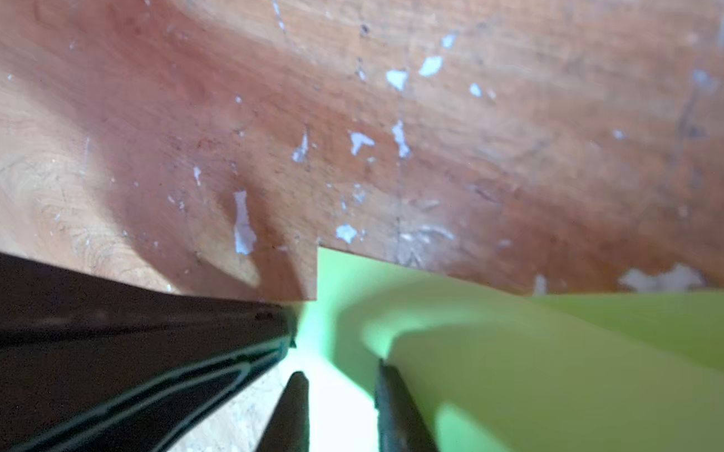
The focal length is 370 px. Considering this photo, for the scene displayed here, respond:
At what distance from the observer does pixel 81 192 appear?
163 mm

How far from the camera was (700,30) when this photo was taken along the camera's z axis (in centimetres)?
6.1

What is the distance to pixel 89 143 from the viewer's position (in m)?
0.152

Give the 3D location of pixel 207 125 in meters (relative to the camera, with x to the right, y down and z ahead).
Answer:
(-0.050, -0.031, 0.117)

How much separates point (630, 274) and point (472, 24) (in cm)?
5.5

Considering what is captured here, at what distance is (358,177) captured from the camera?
96 mm

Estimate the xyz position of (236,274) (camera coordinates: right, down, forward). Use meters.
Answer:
(-0.042, 0.014, 0.125)

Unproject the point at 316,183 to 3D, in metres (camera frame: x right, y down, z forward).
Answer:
(-0.013, -0.011, 0.102)

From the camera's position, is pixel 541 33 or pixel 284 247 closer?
pixel 541 33

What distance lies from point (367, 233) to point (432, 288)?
2.0 cm

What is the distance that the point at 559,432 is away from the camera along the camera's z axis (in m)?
0.087

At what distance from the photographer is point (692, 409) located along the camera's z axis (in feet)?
0.246

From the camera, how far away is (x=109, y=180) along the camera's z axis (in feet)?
0.492

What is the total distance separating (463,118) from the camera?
80 millimetres

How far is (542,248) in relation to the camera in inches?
3.15

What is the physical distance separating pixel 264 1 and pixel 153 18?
0.050m

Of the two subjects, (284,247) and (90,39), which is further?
(90,39)

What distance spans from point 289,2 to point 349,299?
0.077 m

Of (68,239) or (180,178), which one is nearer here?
(180,178)

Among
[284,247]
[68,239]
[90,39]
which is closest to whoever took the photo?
[284,247]

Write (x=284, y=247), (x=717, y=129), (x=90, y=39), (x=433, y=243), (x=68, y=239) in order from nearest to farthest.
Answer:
(x=717, y=129), (x=433, y=243), (x=284, y=247), (x=90, y=39), (x=68, y=239)

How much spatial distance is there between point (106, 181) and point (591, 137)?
0.171 metres

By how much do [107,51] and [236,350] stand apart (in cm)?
12.1
